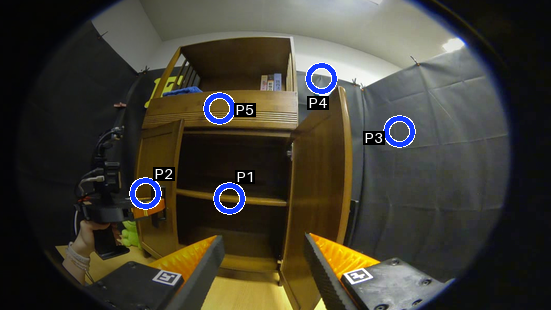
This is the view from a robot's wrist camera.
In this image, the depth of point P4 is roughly 1253 millimetres.
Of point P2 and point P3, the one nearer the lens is point P2.
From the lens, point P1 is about 483 millimetres away.
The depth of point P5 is 497 millimetres.
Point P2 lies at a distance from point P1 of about 291 millimetres.
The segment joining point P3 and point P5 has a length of 1023 millimetres.
